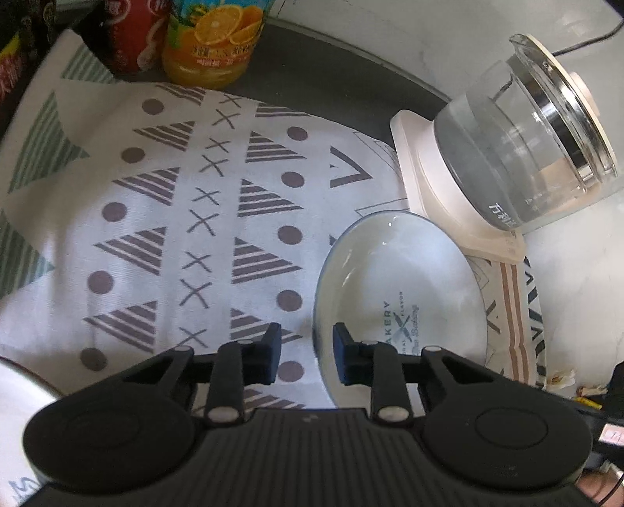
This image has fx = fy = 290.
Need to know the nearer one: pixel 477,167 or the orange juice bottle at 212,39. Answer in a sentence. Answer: Of pixel 477,167 and the orange juice bottle at 212,39, nearest the camera position is the orange juice bottle at 212,39.
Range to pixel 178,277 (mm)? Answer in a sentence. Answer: Pixel 178,277 lies at roughly 165 mm from the camera.
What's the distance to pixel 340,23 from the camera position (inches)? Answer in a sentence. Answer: In this image, the depth of pixel 340,23 is roughly 9.0 in.
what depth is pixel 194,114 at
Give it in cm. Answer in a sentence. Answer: The distance between the lens and pixel 194,114 is 19.9 cm.
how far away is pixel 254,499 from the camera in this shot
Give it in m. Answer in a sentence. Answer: In camera coordinates, pixel 254,499 has a depth of 0.036 m.
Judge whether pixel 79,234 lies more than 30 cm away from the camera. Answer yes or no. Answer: no
